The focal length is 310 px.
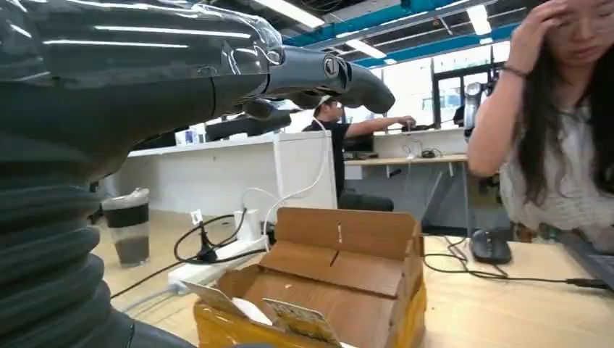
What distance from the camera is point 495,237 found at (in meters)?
0.552
